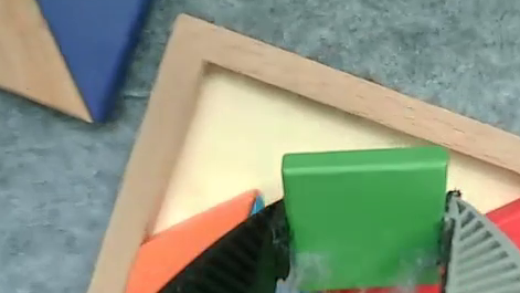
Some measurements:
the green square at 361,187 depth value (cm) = 11
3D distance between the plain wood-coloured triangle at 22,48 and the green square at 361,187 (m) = 0.09
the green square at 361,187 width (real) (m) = 0.04
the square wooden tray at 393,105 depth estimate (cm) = 13
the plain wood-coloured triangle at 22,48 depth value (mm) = 128
